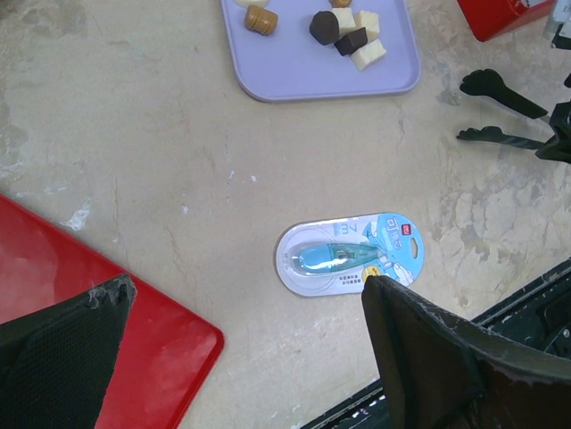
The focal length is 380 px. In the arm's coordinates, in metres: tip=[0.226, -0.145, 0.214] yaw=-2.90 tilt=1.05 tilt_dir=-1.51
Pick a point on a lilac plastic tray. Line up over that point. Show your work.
Lilac plastic tray: at (290, 69)
Going straight down, the gripper lands at: (196, 288)
Error right in the picture ≈ 0.085 m
Error up in the picture ≈ 0.221 m
Picture right, in the arm's axes = (cos(yaw), sin(yaw)) = (cos(-2.90), sin(-2.90)) = (-0.971, -0.239)
Picture up, in the arm's axes = (-sin(yaw), cos(yaw)) = (0.239, -0.971)
Move = error right × picture right + error up × picture up = 0.085 × (-0.971, -0.239) + 0.221 × (0.239, -0.971) = (-0.030, -0.235) m
Goal = tip + move = (0.226, -0.145) + (-0.030, -0.235) = (0.196, -0.380) m
Length of the move = √((-0.030)² + (-0.235)²) = 0.237 m
Lined up before moving (within 0.02 m)? 0.237 ≥ 0.02, so no
